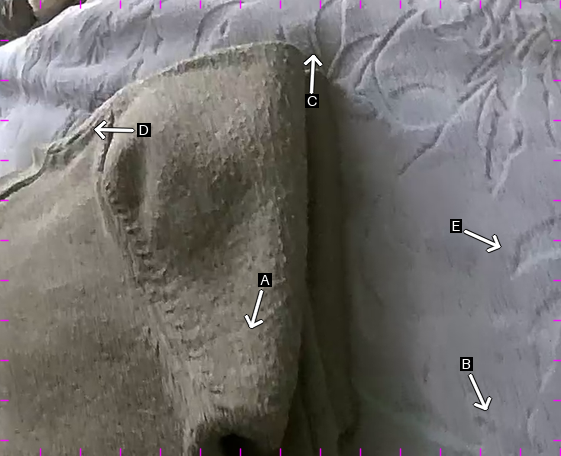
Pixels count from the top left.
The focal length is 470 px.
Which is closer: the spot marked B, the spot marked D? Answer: the spot marked B
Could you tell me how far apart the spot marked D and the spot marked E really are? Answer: approximately 22.1 cm
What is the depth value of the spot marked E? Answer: approximately 14.1 cm
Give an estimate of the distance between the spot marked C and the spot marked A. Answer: approximately 13.1 cm
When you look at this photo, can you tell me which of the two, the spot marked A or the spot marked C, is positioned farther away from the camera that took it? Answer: the spot marked C
